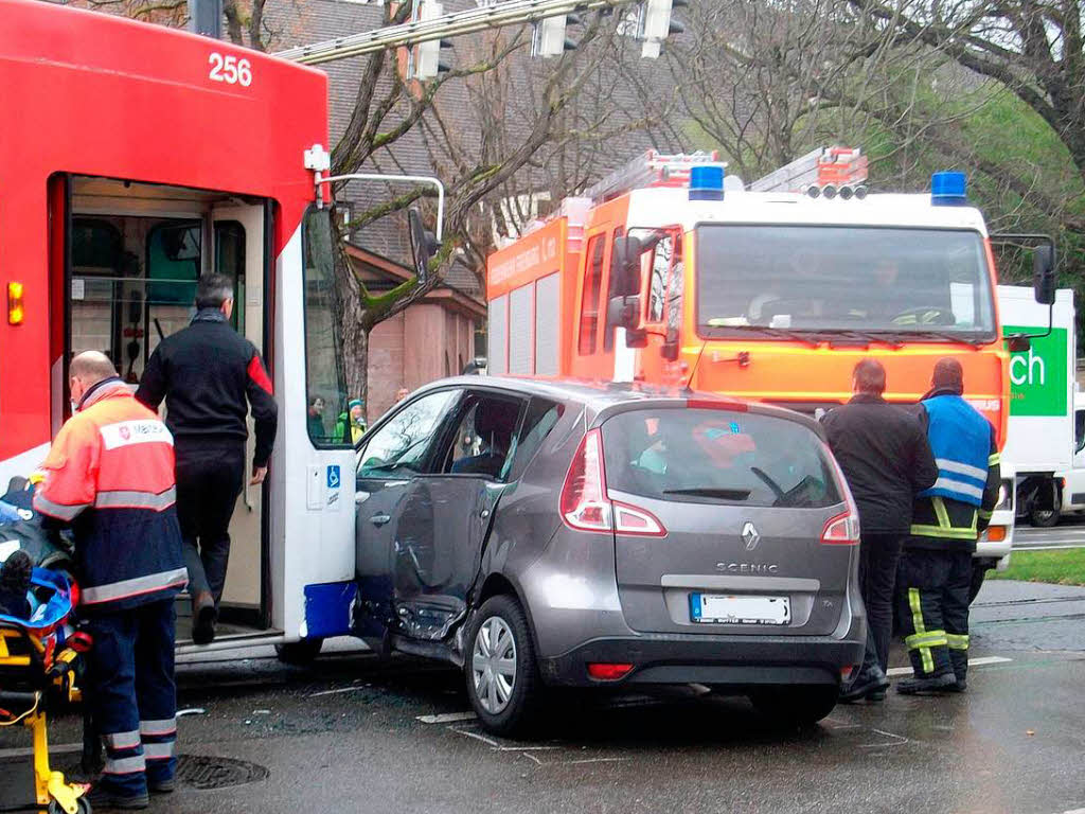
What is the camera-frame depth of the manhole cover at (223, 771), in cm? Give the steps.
Edges: (177, 770), (268, 775)
Physical size across the line of sight ≈ 37.3 cm
Size in the image = √((268 − 177)² + (775 − 770)²) = 91 px
Focal length ≈ 1670 px
Distance = focal length × physical size / size in the image = 1670 × 37.3 / 91 = 684.5 cm
